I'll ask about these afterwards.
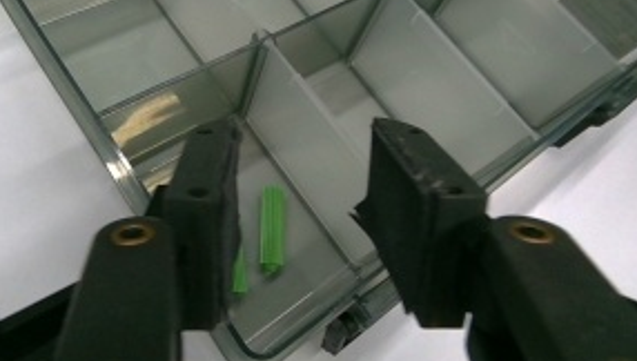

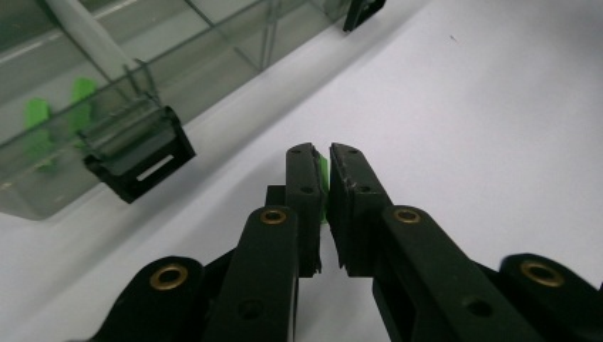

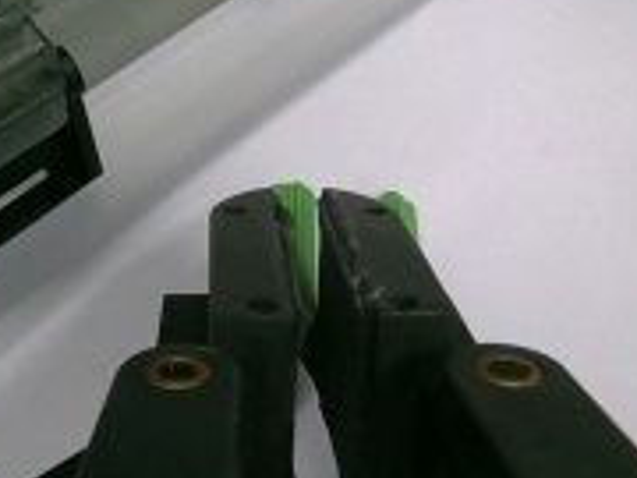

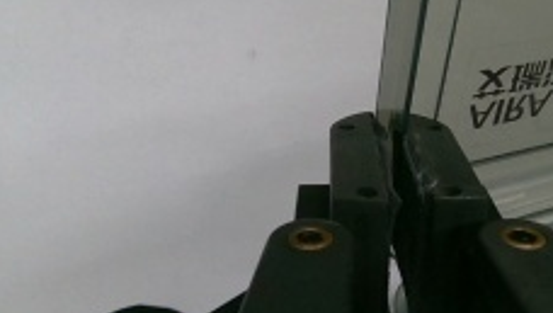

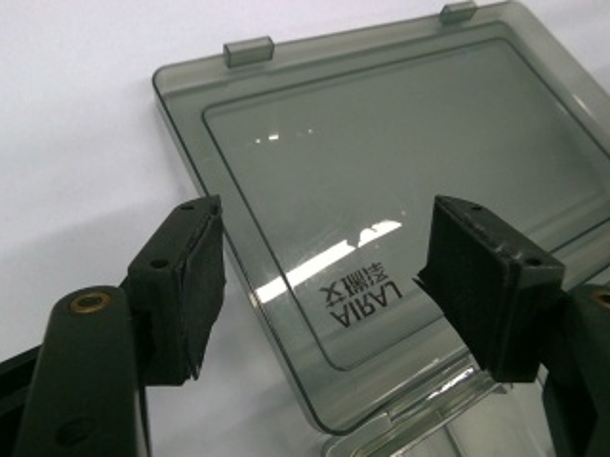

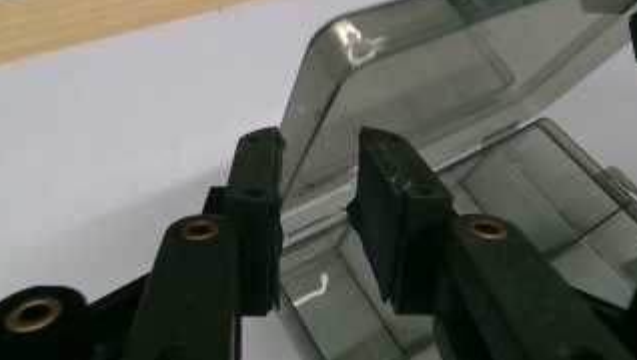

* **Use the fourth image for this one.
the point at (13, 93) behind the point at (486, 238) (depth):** 9.6 centimetres
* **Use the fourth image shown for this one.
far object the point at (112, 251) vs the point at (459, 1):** The point at (112, 251)
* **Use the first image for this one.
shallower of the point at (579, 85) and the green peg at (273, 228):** The green peg at (273, 228)
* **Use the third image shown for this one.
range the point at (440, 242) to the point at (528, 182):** 2.2 centimetres
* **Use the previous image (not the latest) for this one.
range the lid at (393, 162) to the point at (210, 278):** 11.8 centimetres
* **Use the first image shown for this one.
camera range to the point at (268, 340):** 13.5 centimetres
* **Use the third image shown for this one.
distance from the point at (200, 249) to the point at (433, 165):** 4.4 centimetres
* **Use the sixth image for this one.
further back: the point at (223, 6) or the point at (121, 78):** The point at (223, 6)
